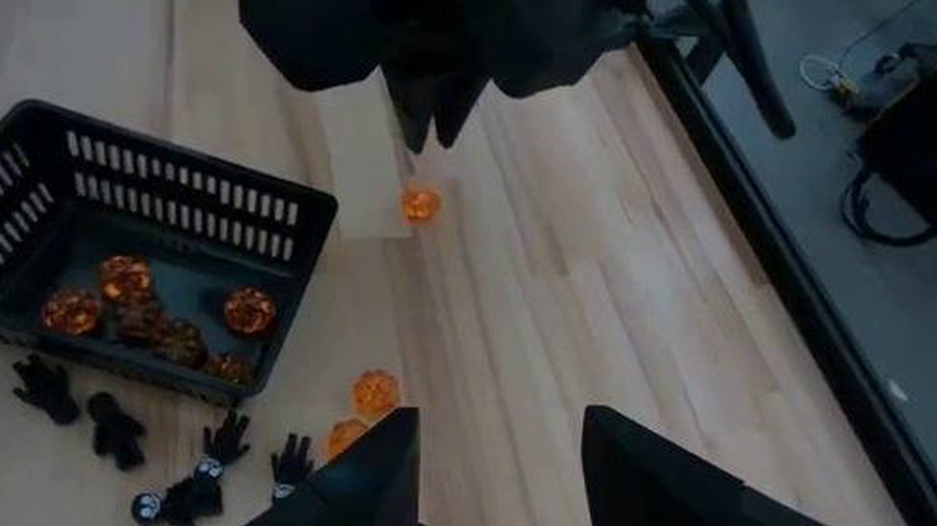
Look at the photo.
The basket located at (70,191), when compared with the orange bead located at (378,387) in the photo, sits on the left.
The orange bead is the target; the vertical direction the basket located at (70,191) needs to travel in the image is down.
